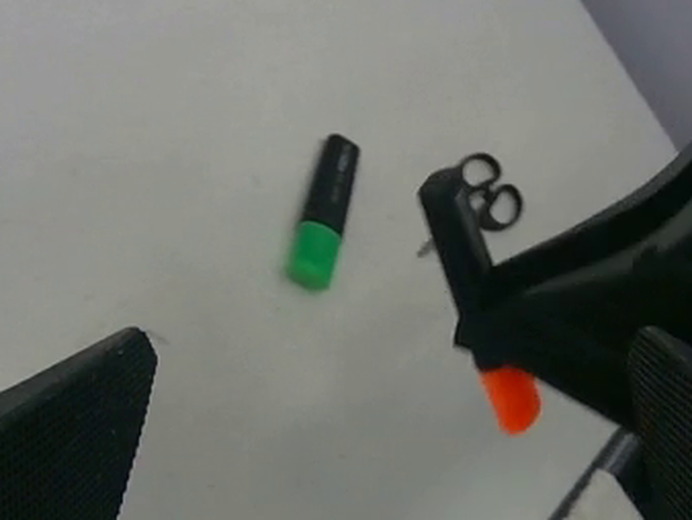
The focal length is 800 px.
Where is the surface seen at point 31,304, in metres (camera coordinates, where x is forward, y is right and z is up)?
(0.369, -0.139, -0.019)

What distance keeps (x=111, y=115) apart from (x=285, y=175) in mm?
102

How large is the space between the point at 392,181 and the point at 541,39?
266 mm

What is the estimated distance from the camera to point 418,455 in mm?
450

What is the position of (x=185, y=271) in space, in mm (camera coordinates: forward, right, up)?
(416, -81, -5)

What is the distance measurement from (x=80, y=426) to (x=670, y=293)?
0.585 ft

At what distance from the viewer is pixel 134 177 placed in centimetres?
42.1

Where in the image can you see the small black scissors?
(476, 189)

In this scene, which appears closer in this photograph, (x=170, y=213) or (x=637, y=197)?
(x=637, y=197)

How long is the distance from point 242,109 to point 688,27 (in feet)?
1.619

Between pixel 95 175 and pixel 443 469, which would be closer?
pixel 95 175

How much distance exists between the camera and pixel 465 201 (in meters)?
0.299

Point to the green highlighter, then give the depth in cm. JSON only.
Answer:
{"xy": [324, 215], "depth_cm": 46.0}

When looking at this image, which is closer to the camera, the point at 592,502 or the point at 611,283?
the point at 611,283

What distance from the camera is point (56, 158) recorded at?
0.402 meters

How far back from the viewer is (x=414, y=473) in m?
0.443

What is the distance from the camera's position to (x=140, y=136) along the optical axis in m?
0.432

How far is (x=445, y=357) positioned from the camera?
1.602 feet

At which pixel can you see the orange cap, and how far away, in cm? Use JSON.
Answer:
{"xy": [510, 398], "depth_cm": 29.5}

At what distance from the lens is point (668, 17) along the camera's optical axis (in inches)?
29.59
